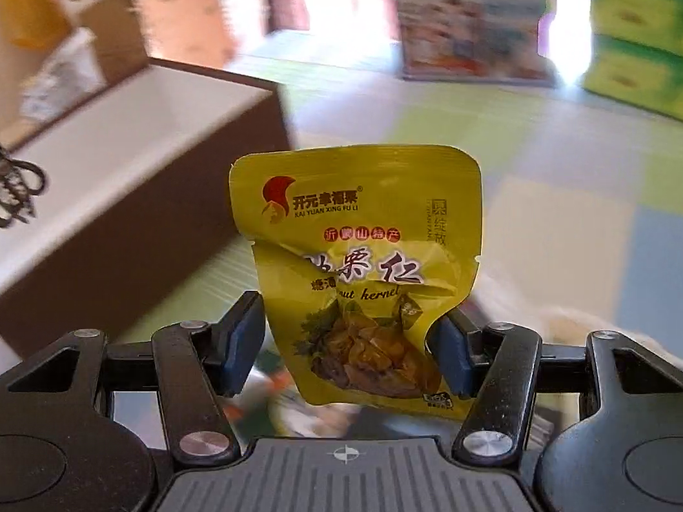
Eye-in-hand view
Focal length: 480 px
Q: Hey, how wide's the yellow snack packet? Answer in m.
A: Probably around 0.054 m.
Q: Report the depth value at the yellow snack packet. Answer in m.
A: About 0.117 m from the camera.
